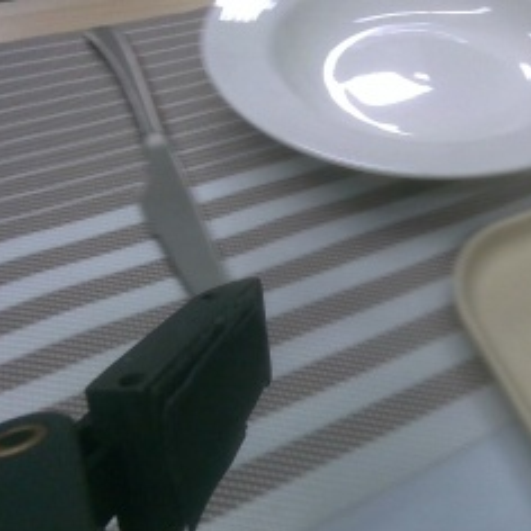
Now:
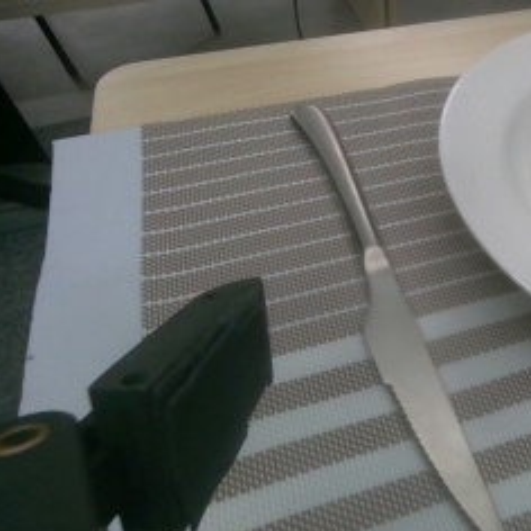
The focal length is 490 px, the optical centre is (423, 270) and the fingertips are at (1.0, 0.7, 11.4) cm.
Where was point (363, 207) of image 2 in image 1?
[151, 107]
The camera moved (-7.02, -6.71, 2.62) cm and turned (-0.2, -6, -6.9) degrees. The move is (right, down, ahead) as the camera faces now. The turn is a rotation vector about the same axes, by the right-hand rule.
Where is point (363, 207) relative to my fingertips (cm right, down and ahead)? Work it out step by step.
Match in image 1: (151, 107)
Lens distortion: small
Without the rotation = (151, 107) rotated by (0.2, 6, 6.9) degrees = (234, 86)
Parallax in x = 234 - 363 = -129 px
Pixels from centre = 234 - 423 = -189 px
Depth = (focal length · move right - pixels from centre · move ahead) / parallax = (490 · (-7.02) - (-189) · 2.62) / (-129) = (-3439.8 - (-495.18)) / (-129) = -2944.62 / (-129) = 22.8 cm
Right of the camera = (x - centre x) · depth / focal length = (363 - 423) · 22.8 / 490 = -2.8 cm
Down from the camera = (y - centre y) · depth / focal length = (207 - 270) · 22.8 / 490 = -2.9 cm
From the fingertips = (right, down, depth) - fingertips = (-2.8, -2.9, 22.8) - (1.0, 0.7, 11.4) = (-3.8, -3.6, 11.4) cm
If I closed now, would that point be between the fingertips? no
